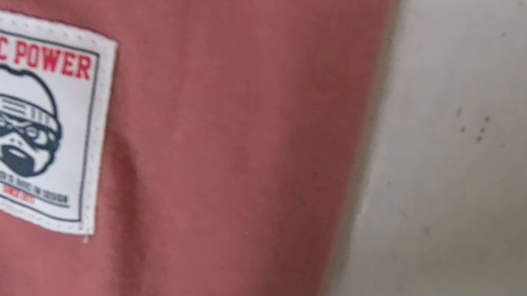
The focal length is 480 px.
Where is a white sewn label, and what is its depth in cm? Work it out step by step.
Position in the image: (33, 70)
Edges: (11, 213), (35, 18)
Apparent span = sqrt((35 - 11)**2 + (213 - 18)**2) = 196 px
Real span ~ 4.3 cm
Depth = focal length * real span / apparent span = 480 * 4.3 / 196 = 10.5 cm
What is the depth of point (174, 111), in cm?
9.9
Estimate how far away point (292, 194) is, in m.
0.098
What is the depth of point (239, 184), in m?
0.098
